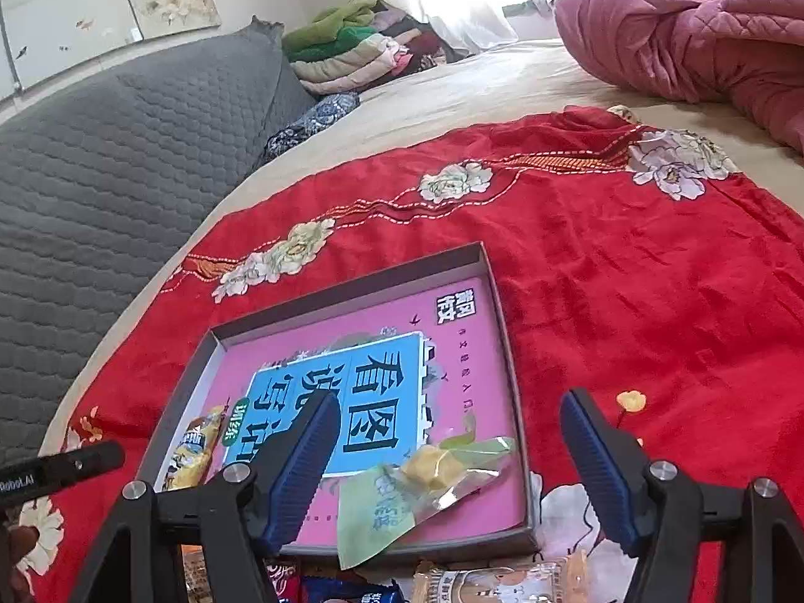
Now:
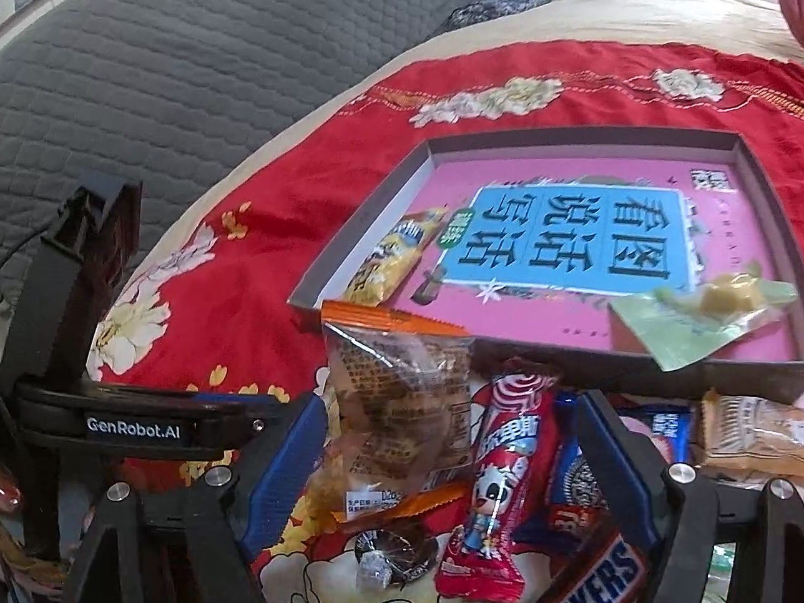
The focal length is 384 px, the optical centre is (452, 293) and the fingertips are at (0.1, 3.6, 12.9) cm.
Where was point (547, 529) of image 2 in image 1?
out of view
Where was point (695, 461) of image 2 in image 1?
out of view
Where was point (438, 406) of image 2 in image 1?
out of view
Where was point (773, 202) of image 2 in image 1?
[501, 327]
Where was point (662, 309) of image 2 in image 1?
[382, 485]
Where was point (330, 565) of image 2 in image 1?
out of view
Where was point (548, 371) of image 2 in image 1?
[286, 563]
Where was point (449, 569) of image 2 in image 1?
out of view
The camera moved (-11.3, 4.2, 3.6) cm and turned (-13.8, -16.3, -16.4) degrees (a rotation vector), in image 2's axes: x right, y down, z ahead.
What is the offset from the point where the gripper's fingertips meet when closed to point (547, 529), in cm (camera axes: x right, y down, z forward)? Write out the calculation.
Match in image 1: out of view, so can't triangulate
Depth: about 12.5 cm
Right of the camera: about 3.6 cm
Down from the camera: about 9.1 cm
From the fingertips = (right, down, depth) - fingertips = (3.6, 9.1, 12.5) - (0.1, 3.6, 12.9) = (3.5, 5.5, -0.4) cm
If I closed now, would that point be between the fingertips? no
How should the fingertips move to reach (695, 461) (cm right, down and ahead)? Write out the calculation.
Match in image 1: out of view, so can't triangulate
Depth: about 11.8 cm
Right of the camera: about 9.5 cm
Down from the camera: about 6.6 cm
From the fingertips = (right, down, depth) - fingertips = (9.5, 6.6, 11.8) - (0.1, 3.6, 12.9) = (9.4, 3.0, -1.1) cm
If I closed now, would that point be between the fingertips? no
